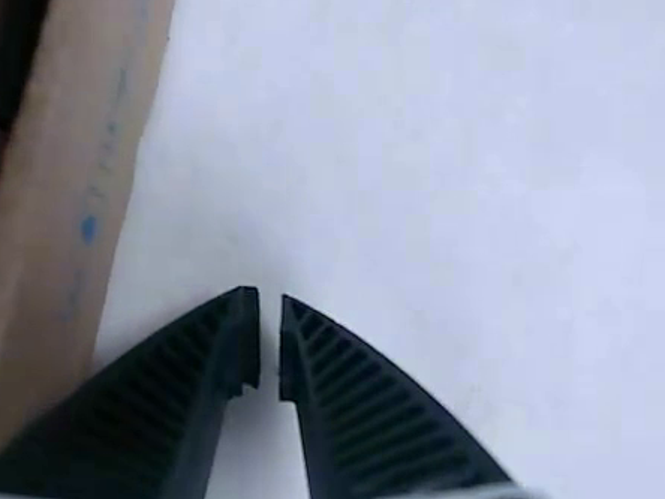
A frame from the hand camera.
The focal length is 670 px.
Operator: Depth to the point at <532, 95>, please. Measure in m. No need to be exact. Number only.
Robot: 0.15
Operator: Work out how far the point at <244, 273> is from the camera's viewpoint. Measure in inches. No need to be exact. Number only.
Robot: 5
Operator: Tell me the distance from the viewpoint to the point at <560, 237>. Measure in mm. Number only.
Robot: 145
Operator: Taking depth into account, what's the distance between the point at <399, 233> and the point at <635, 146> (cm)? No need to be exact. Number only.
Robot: 6
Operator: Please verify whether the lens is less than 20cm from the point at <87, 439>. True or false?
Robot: True
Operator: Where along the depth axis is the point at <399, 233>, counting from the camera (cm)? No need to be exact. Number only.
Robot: 14
